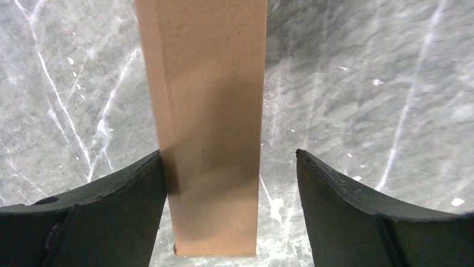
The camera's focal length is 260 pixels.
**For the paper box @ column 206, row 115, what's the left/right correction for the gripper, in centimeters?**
left 1.0

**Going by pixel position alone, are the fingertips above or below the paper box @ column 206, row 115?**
below

